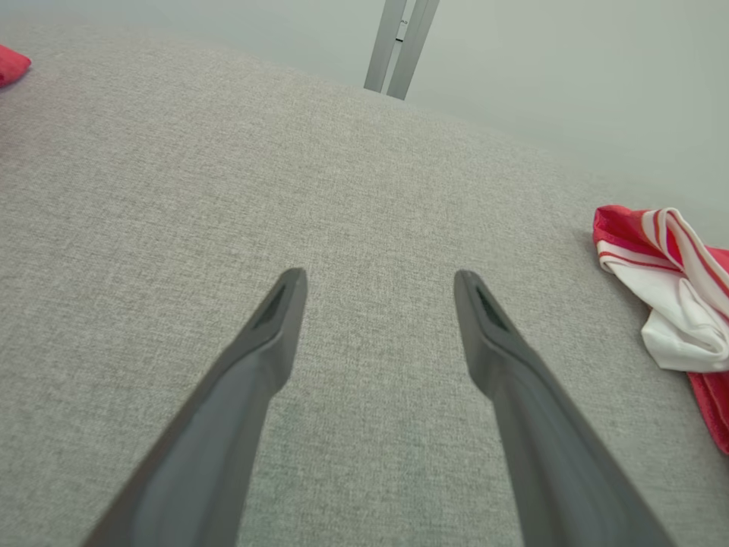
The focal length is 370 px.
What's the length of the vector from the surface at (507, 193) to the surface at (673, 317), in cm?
14 cm.

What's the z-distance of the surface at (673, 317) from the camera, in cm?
20 cm.

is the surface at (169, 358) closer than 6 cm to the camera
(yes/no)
No.

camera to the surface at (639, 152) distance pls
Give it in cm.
73 cm.

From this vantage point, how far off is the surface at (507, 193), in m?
0.29 m.

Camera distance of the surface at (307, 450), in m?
0.14 m.

